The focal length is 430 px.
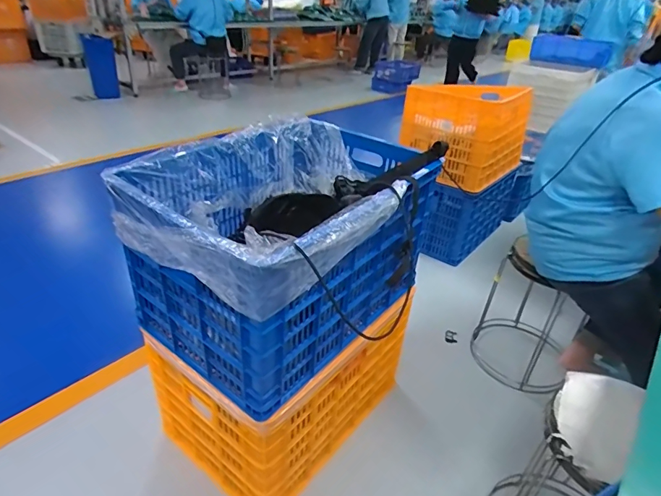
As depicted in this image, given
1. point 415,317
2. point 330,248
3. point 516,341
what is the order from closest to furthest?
point 330,248 < point 516,341 < point 415,317

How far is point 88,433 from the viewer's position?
1164 mm

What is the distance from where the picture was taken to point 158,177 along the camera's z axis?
0.948 metres

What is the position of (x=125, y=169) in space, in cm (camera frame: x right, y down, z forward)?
(-42.1, -16.1, 89.1)

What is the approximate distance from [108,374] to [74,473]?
341mm

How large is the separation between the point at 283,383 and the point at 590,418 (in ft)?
2.054

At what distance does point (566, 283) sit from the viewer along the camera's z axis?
4.089ft

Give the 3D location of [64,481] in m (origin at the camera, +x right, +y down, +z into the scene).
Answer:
(-0.664, 0.581, 1.080)

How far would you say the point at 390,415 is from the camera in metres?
1.763

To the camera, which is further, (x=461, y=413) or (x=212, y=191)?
(x=461, y=413)

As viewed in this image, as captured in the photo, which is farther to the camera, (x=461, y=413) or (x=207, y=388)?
(x=461, y=413)

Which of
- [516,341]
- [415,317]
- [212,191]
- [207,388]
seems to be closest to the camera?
[207,388]

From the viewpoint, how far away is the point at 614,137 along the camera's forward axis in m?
0.976

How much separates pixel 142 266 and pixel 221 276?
12.22 inches

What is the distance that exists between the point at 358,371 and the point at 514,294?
828 millimetres

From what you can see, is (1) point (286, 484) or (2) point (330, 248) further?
(1) point (286, 484)

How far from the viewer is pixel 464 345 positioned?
1719mm

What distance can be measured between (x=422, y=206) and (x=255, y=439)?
0.668 m

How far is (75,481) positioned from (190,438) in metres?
0.287

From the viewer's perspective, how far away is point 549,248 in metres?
1.206

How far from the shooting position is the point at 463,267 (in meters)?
2.705

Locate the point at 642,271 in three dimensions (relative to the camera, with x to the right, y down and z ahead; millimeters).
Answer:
(831, 63, 1153)

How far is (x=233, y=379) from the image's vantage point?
2.915 feet
